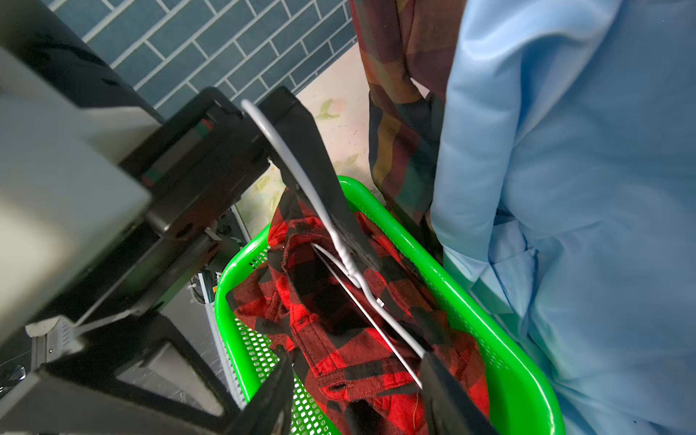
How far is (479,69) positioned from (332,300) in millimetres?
241

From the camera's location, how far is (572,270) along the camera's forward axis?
0.240 m

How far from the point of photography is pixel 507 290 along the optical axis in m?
0.278

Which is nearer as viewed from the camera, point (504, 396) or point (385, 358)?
point (385, 358)

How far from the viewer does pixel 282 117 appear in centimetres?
10.0

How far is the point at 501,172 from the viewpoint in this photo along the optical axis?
0.480 ft

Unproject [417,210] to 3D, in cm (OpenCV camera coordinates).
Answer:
(8.6, -1.8, 32.1)

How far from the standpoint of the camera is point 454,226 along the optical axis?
201mm

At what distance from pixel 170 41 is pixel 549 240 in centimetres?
64.8

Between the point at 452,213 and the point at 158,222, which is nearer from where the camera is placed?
the point at 158,222

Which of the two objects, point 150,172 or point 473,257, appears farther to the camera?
point 473,257

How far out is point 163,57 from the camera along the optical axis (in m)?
0.450

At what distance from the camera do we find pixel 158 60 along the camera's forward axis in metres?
0.450

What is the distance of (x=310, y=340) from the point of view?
0.250 metres

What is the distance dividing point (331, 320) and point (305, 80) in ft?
1.901

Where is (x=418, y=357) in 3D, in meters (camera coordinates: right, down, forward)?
(0.063, 0.116, 0.230)

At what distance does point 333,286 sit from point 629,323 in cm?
27.8
